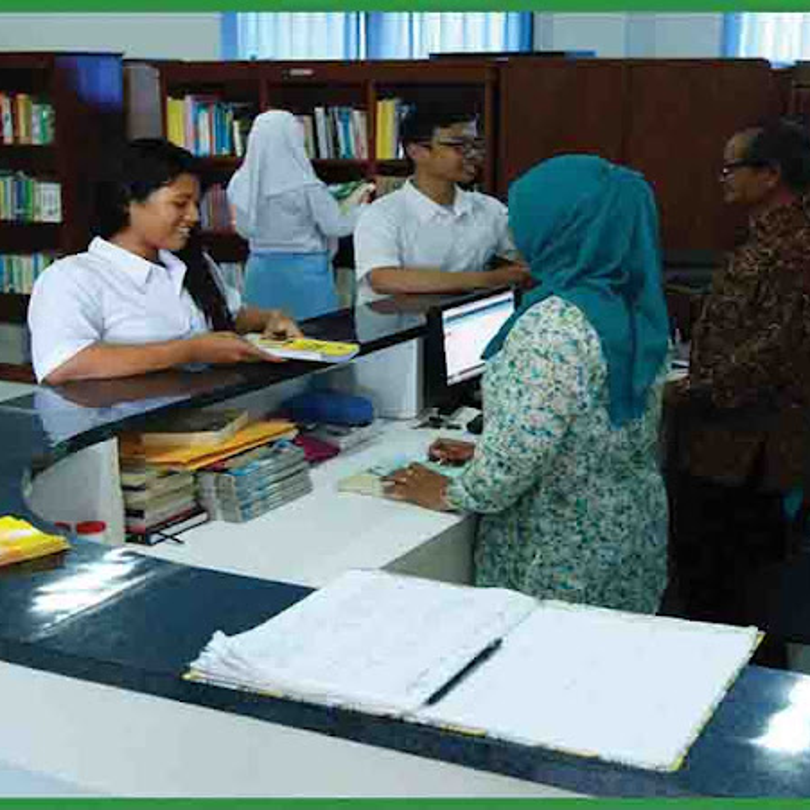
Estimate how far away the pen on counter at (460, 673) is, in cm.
153.8
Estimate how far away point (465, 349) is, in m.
3.713
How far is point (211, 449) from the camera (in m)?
2.861
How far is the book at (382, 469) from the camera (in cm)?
310.4
